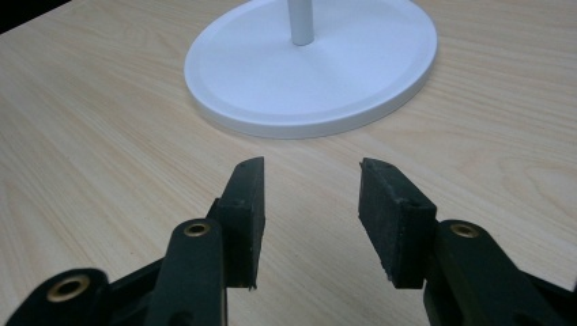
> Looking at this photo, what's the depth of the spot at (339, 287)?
About 137mm
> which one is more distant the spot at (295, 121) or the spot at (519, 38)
The spot at (519, 38)
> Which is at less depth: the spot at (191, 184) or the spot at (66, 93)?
The spot at (191, 184)
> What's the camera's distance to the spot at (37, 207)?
About 195mm
